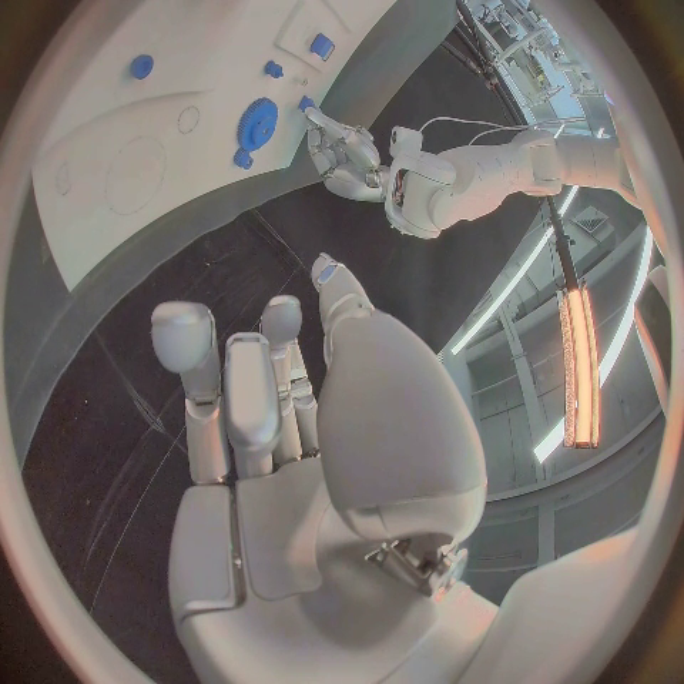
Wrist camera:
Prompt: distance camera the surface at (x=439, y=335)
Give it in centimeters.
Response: Approximately 120 centimeters

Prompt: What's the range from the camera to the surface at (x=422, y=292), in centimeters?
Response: Approximately 107 centimeters

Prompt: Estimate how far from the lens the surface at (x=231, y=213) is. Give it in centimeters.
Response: Approximately 28 centimeters

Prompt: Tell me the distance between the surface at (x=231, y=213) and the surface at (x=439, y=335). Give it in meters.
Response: Approximately 1.29 meters

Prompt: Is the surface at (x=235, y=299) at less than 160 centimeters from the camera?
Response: Yep

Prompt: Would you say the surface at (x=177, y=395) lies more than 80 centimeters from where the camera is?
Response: Nope

